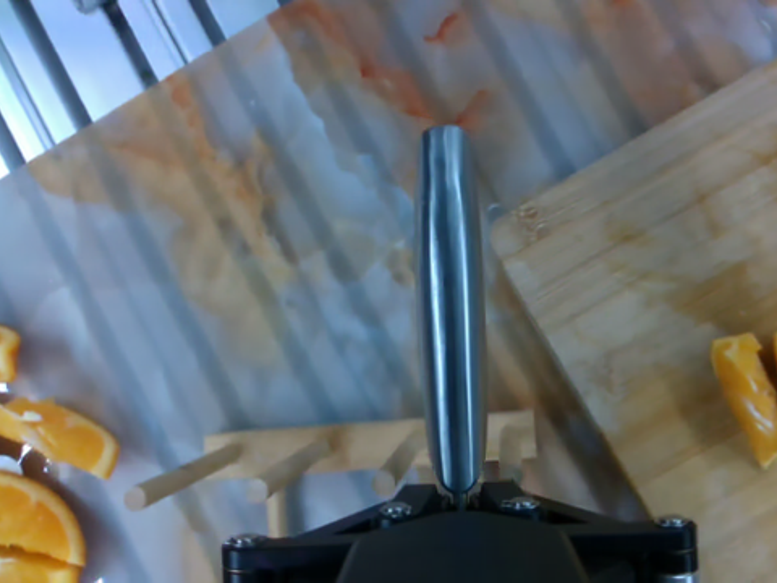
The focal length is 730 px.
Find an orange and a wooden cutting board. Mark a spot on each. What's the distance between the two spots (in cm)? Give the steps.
Orange: at (44, 426), depth: about 33.1 cm
Wooden cutting board: at (683, 248), depth: about 33.2 cm
Difference in the image plane: about 30.0 cm
Depth difference = 33.2 - 33.1 = 0.1 cm
Straight-line distance = sqrt(difference in the image plane^2 + depth difference^2) = sqrt(30.0^2 + 0.1^2) = 30.0 cm
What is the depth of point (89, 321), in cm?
35.9
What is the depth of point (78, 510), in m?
0.35
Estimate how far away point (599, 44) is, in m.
0.35
